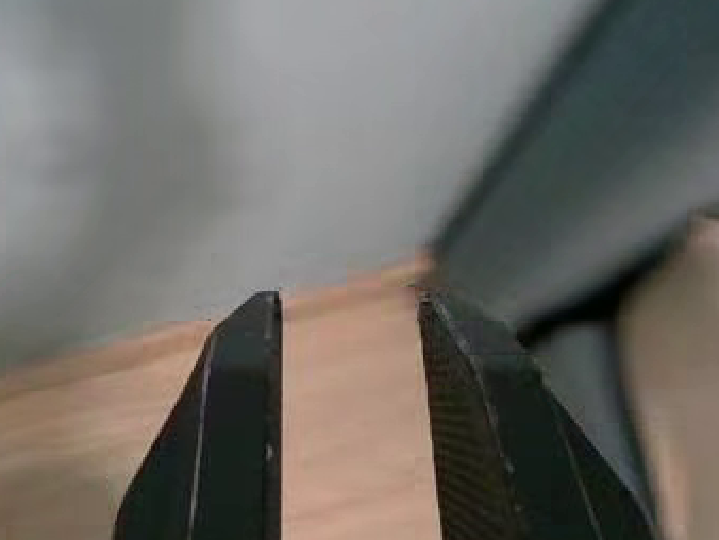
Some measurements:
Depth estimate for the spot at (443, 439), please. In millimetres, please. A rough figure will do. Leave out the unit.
97
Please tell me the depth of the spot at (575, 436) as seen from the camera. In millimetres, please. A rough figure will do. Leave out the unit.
83
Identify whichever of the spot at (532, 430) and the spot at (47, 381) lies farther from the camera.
spot at (47, 381)
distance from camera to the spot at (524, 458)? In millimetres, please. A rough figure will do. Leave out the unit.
80
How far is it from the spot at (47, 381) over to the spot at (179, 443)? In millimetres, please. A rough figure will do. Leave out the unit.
828
